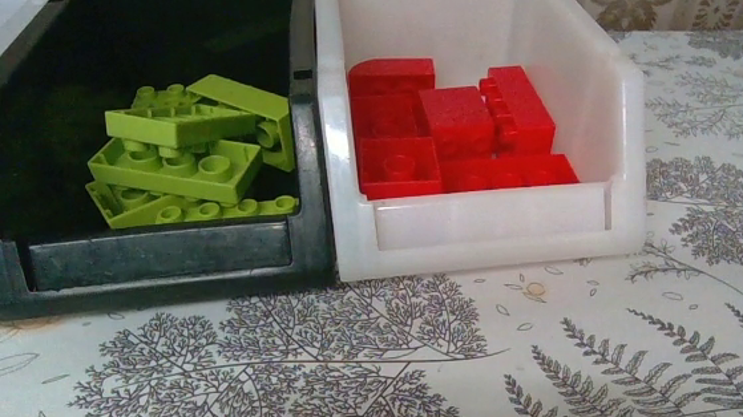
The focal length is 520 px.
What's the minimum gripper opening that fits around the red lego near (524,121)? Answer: Roughly 26 mm.
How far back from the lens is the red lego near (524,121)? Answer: It's 251 mm away.
